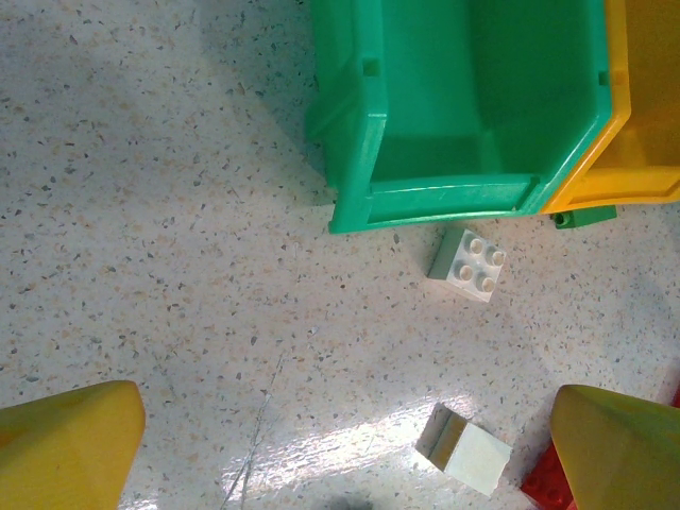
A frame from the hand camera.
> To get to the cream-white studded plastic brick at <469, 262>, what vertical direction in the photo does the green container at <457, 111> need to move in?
Down.
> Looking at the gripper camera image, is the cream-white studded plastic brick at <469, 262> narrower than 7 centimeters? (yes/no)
Yes.
